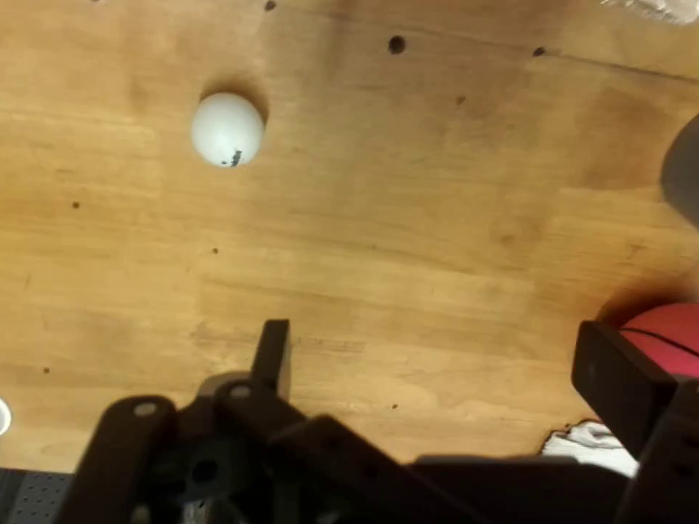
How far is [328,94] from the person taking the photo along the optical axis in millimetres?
306

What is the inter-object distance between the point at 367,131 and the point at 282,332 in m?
0.202

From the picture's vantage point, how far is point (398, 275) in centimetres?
38.3

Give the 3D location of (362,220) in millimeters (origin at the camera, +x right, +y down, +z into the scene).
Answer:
(8, -28, 356)

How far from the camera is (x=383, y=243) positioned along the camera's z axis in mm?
366

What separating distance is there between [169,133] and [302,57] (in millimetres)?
92

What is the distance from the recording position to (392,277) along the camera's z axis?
1.260ft

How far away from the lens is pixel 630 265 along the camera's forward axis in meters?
0.383

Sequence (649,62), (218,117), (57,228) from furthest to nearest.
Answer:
(57,228)
(649,62)
(218,117)

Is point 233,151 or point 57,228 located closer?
point 233,151

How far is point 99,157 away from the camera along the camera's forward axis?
325mm

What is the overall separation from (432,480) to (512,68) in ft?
0.881

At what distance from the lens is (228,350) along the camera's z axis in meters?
0.422

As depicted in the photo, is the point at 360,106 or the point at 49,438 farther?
the point at 49,438

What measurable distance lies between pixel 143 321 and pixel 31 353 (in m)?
0.101

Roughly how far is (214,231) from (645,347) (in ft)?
0.964

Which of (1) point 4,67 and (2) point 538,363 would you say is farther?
(2) point 538,363

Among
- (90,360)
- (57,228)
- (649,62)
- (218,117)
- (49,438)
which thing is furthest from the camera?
(49,438)

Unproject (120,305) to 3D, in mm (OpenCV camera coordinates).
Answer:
(-171, 32, 393)

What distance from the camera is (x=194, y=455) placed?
0.357 feet

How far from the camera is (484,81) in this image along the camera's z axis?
12.02 inches

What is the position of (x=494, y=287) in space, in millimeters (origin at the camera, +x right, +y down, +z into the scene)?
(105, 19, 392)
